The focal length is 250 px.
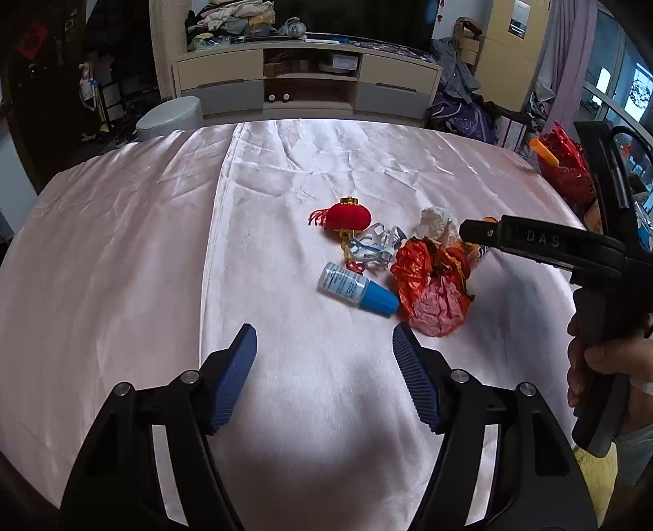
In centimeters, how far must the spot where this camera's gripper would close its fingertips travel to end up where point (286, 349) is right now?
3.9

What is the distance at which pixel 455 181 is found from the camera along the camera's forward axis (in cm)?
30.1

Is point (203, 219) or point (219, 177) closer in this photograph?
point (203, 219)

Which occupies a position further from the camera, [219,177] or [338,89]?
[338,89]

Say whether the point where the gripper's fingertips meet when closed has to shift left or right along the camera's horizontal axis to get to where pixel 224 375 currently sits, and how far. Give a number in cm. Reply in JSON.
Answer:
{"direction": "left", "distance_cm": 3.6}

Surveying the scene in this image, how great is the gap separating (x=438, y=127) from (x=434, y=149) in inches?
48.01

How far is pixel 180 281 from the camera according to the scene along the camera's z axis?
6.71 inches

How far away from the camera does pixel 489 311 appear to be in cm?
18.4

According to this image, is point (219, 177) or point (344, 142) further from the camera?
point (344, 142)

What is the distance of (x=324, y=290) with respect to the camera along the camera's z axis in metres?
0.182

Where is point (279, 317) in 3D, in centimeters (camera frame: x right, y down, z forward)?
(-3.3, 3.7, 16.6)

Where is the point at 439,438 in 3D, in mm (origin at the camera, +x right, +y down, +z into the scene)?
(73, 114, 122)

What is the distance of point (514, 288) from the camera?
0.201 metres

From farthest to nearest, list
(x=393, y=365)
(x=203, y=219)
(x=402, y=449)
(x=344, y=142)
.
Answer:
(x=344, y=142) > (x=203, y=219) > (x=393, y=365) > (x=402, y=449)

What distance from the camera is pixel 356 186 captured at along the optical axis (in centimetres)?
26.1

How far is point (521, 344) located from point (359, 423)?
0.160 meters

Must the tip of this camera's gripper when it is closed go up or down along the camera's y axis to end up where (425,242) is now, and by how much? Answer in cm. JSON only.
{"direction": "up", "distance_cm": 5.0}

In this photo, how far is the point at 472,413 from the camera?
0.055 meters

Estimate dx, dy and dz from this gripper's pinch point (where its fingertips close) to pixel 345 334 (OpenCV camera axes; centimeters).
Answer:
(1.2, 1.3, 3.3)

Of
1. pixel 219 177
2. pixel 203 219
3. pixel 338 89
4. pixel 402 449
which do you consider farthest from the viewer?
pixel 338 89

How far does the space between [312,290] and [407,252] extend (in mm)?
73

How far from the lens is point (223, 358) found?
0.287ft

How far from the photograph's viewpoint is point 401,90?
3.804 feet

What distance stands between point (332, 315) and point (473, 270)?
143mm

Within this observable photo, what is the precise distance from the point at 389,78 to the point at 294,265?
1425mm

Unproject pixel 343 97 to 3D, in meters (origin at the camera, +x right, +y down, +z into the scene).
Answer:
(0.100, -1.006, 1.286)

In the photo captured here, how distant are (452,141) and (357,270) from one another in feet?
1.230
